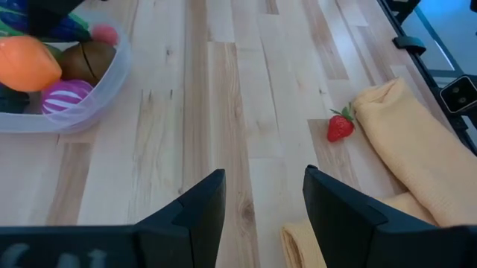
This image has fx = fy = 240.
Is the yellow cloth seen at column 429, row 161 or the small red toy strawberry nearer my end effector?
small red toy strawberry
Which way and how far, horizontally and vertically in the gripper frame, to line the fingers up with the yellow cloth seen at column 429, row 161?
right: 22.8 cm / down: 7.7 cm
